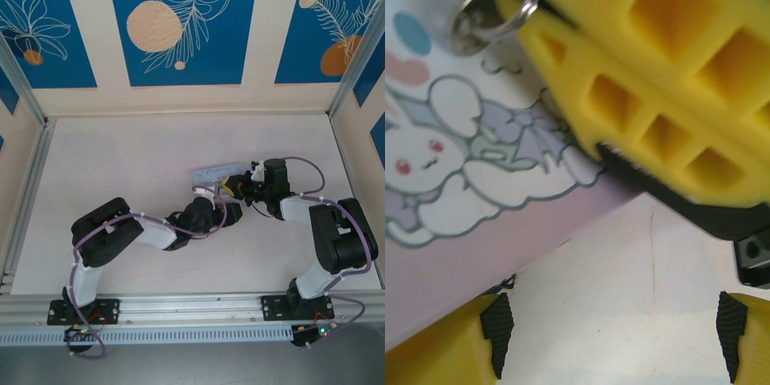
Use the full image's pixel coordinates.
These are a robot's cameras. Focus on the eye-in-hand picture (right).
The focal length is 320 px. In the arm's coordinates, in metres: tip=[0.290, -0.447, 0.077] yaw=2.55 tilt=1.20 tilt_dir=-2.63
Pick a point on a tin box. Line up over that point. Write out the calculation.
Tin box: at (447, 265)
Going straight down, the gripper lands at: (612, 309)
Offset right in the picture ≈ -0.058 m
Offset up in the picture ≈ -0.004 m
Picture right, in the arm's axes = (cos(yaw), sin(yaw)) = (cos(2.55), sin(2.55)) = (-0.830, 0.558)
Picture up, in the arm's axes = (-sin(yaw), cos(yaw)) = (-0.558, -0.830)
Move = offset right × picture right + offset up × picture up = -0.058 × (-0.830, 0.558) + (-0.004) × (-0.558, -0.830) = (0.050, -0.029) m
Goal = tip + move = (0.290, -0.447) + (0.050, -0.029) = (0.340, -0.476) m
Length of the move = √(0.050² + (-0.029)²) = 0.058 m
Already lined up (within 0.02 m)? 0.058 ≥ 0.02, so no
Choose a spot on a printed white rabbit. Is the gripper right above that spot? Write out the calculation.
Printed white rabbit: at (415, 160)
Going straight down, the gripper lands at: (612, 309)
Offset right in the picture ≈ -0.066 m
Offset up in the picture ≈ 0.010 m
Picture right, in the arm's axes = (cos(yaw), sin(yaw)) = (cos(2.55), sin(2.55)) = (-0.830, 0.558)
Picture up, in the arm's axes = (-sin(yaw), cos(yaw)) = (-0.558, -0.830)
Move = offset right × picture right + offset up × picture up = -0.066 × (-0.830, 0.558) + 0.010 × (-0.558, -0.830) = (0.049, -0.045) m
Goal = tip + move = (0.290, -0.447) + (0.049, -0.045) = (0.339, -0.492) m
Length of the move = √(0.049² + (-0.045)²) = 0.067 m
Lined up (within 0.02 m)? 0.067 ≥ 0.02, so no
